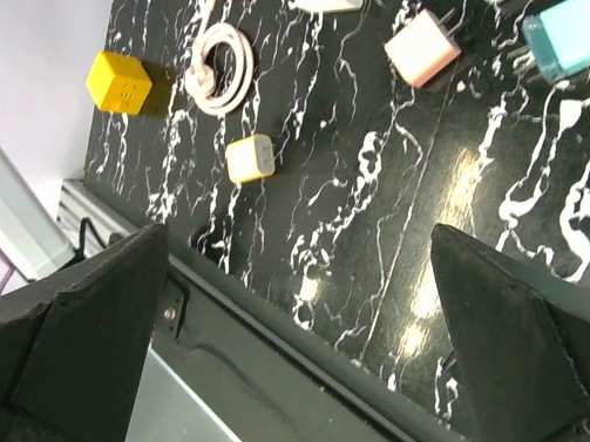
> please estimate depth for the teal plug at (569, 34)
Measure in millimetres.
It's roughly 284 mm from the lens.
> Range to the yellow cube at (117, 83) in millimetres?
It's 607 mm away.
> I'd like to know the width of the yellow cube at (117, 83). Measure in millimetres.
About 85 mm.
> Judging from the image, how far is the teal plug at (569, 34) from the yellow cube at (117, 83) in millimetres?
Around 525 mm, point to point.
